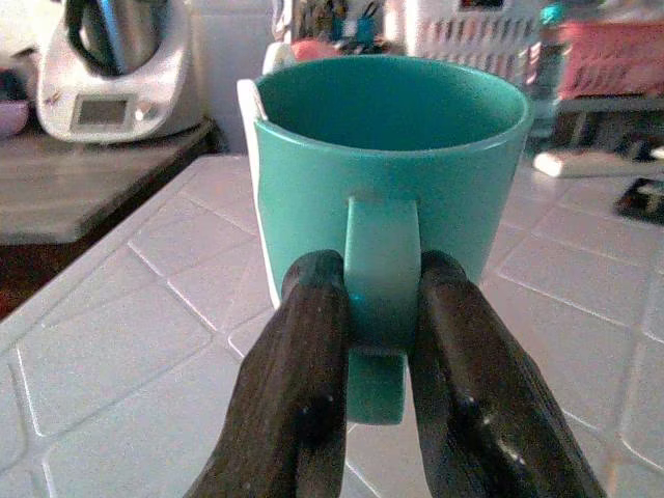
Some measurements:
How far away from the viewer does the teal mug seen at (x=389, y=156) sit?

90 mm or so.

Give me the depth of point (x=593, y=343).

Roughly 266 mm.

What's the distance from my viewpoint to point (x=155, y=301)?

The camera is 316 mm from point (x=155, y=301).

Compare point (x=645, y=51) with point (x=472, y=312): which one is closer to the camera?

Point (x=472, y=312), it seems.

